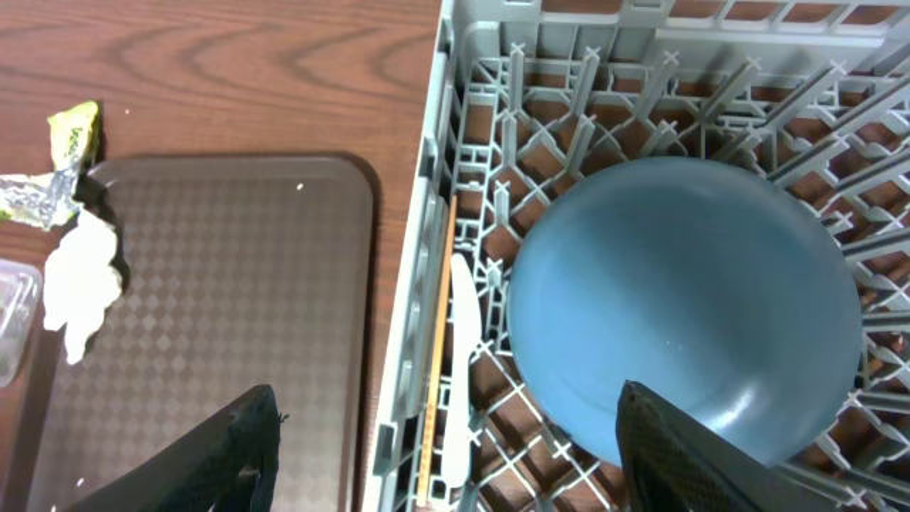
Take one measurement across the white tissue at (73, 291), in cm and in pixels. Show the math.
True size ~ 10.2 cm
Endpoints: (51, 329), (112, 228)
Apparent size = sqrt((112 - 51)**2 + (329 - 228)**2) = 118 px
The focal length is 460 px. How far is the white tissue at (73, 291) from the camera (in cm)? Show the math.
Distance = focal length * true size / apparent size = 460 * 10.2 / 118 = 39.8 cm
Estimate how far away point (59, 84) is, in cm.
47.9
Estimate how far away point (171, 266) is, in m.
0.419
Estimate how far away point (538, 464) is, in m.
0.354
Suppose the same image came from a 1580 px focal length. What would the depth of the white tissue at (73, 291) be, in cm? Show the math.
Distance = focal length * true size / apparent size = 1580 * 10.2 / 118 = 136.6 cm
